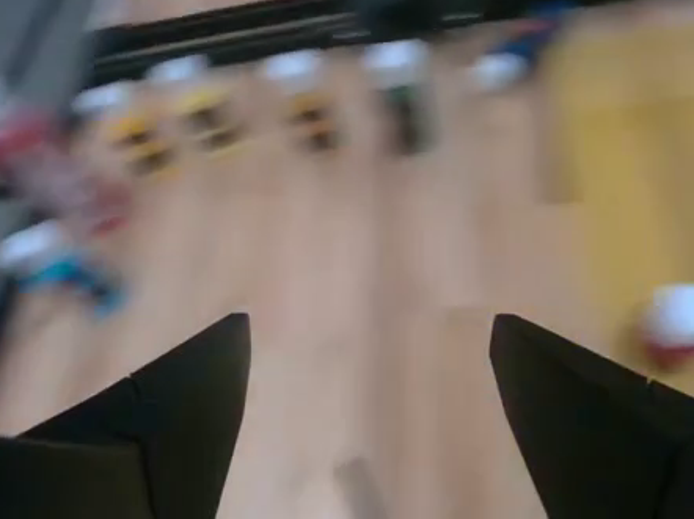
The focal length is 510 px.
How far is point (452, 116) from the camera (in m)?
0.440
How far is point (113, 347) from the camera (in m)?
0.412
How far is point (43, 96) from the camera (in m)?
2.101
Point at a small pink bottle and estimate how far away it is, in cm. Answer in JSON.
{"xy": [7, 134], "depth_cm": 37.1}
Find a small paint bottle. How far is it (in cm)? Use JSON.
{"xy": [292, 69], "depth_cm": 38.0}
